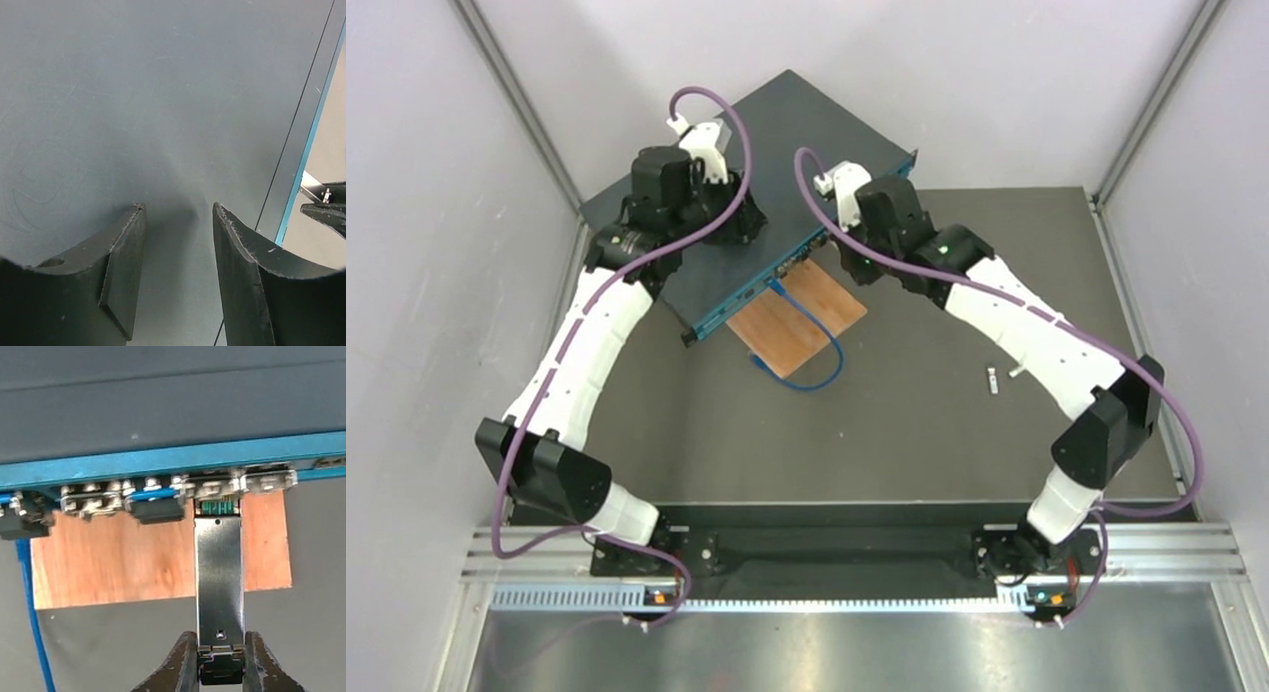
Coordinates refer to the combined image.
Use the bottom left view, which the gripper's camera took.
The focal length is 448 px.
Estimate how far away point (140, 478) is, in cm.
10.9
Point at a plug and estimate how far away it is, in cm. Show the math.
Location: (218, 575)
Edges: (197, 592), (242, 591)
Span in the image = sqrt((242 - 197)^2 + (592 - 591)^2) = 45 px
True span ≈ 1.3 cm
Depth = focal length * true span / span in the image = 448 * 1.3 / 45 = 12.9 cm
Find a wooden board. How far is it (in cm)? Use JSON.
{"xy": [122, 561], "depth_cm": 38.4}
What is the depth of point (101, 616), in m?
0.390
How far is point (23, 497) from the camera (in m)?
0.106
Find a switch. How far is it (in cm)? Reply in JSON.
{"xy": [213, 381], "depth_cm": 10.0}
